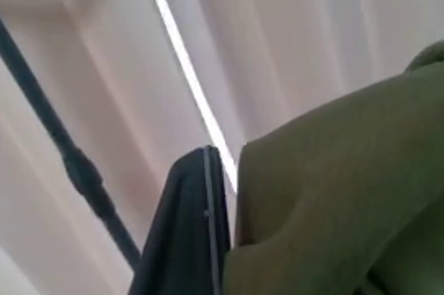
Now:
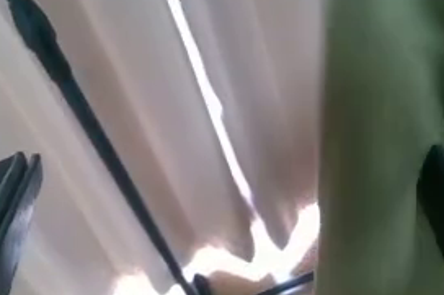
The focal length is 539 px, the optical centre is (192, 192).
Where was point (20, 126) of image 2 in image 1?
[64, 229]
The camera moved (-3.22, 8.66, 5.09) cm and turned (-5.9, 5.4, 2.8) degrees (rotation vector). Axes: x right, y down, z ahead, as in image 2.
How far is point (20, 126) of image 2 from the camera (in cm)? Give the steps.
Match in image 1: (64, 229)
Lens distortion: small
With the camera's turn undone = (64, 229) rotated by (5.9, -5.4, -2.8) degrees = (10, 181)
Disparity in y = 181 − 126 = 55 px
Pixels from centre = 181 − 192 = -11 px
Depth = (focal length × move down − pixels from centre × move ahead) ÷ disparity = (539 × 8.66 − (-11) × 5.09) ÷ 55 = (4667.74 − (-55.99)) ÷ 55 = 4723.73 ÷ 55 = 85.9 cm
